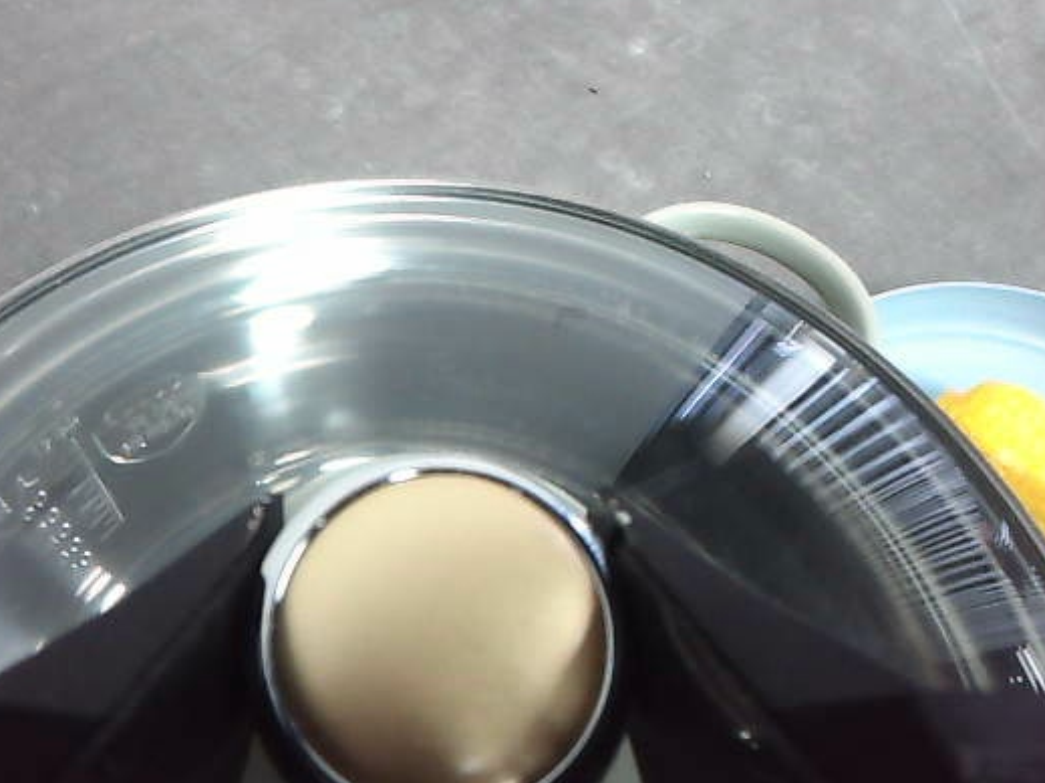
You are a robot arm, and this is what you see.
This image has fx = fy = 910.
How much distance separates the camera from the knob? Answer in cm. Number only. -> 9.6
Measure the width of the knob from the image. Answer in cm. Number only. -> 3.4
